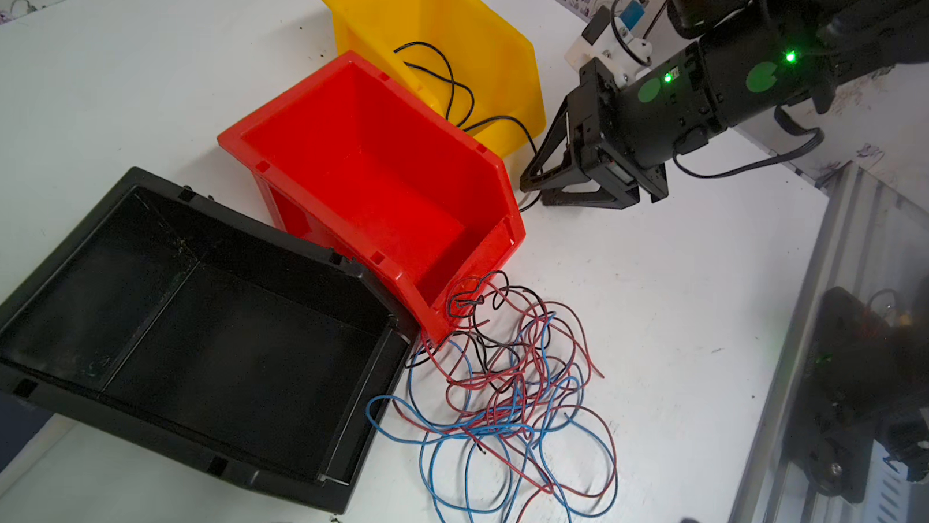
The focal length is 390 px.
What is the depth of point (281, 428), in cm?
25.4
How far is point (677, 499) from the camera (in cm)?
29.8
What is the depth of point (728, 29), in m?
0.224
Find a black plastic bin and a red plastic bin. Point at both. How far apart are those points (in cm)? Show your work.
Black plastic bin: pixel (197, 332), depth ~ 26.4 cm
Red plastic bin: pixel (377, 183), depth ~ 34.0 cm
Offset in the image plane ~ 15.7 cm
Depth offset = 34.0 - 26.4 = 7.6 cm
Distance = sqrt(offset in the image plane**2 + depth offset**2) = sqrt(15.7**2 + 7.6**2) = 17.4 cm
